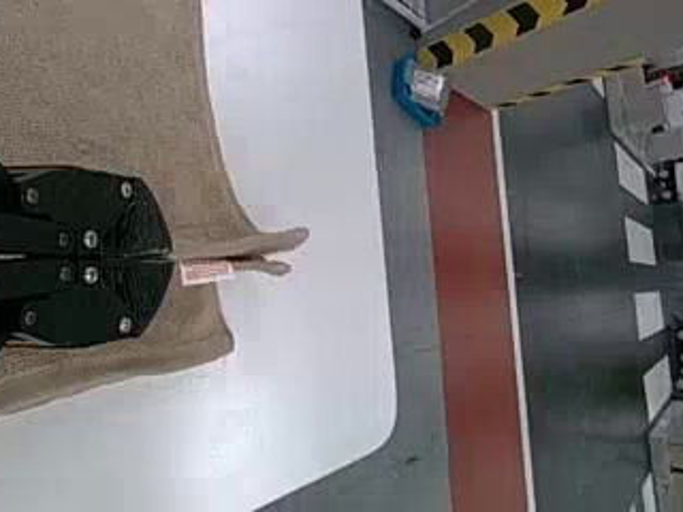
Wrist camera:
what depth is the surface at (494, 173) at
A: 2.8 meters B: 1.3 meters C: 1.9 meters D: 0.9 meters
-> A: 2.8 meters
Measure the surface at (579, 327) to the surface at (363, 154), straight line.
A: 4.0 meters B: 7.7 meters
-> A: 4.0 meters
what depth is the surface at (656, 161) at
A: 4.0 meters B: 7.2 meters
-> B: 7.2 meters
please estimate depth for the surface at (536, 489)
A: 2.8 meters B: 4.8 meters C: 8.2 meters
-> A: 2.8 meters
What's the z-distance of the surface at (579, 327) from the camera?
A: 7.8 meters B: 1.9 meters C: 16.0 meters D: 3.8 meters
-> D: 3.8 meters
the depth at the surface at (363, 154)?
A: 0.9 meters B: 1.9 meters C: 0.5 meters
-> C: 0.5 meters
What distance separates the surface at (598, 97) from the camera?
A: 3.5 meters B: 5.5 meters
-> B: 5.5 meters
